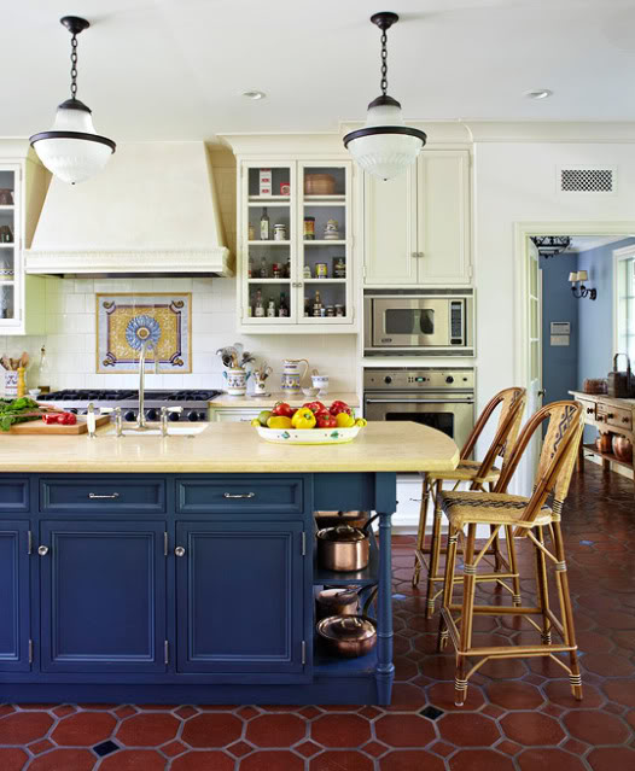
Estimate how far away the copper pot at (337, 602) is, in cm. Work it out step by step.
Edges: (315, 605), (359, 599)
Physical size ≈ 19.1 cm
Size in pixels = sqrt((359 - 315)^2 + (605 - 599)^2) = 44 px
Focal length ≈ 700 px
Distance = focal length * physical size / size in pixels = 700 * 19.1 / 44 = 303.9 cm
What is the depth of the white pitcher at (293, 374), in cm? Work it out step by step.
Edges: (295, 359), (295, 393)
Physical size ≈ 26.4 cm
Size in pixels = 393 - 359 = 34 px
Distance = focal length * physical size / size in pixels = 700 * 26.4 / 34 = 543.5 cm
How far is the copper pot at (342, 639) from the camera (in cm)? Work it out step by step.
Edges: (317, 636), (376, 636)
Physical size ≈ 23.2 cm
Size in pixels = 376 - 317 = 59 px
Distance = focal length * physical size / size in pixels = 700 * 23.2 / 59 = 275.3 cm
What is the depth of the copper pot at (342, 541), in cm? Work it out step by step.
Edges: (317, 544), (370, 544)
Physical size ≈ 19.8 cm
Size in pixels = 370 - 317 = 53 px
Distance = focal length * physical size / size in pixels = 700 * 19.8 / 53 = 261.5 cm
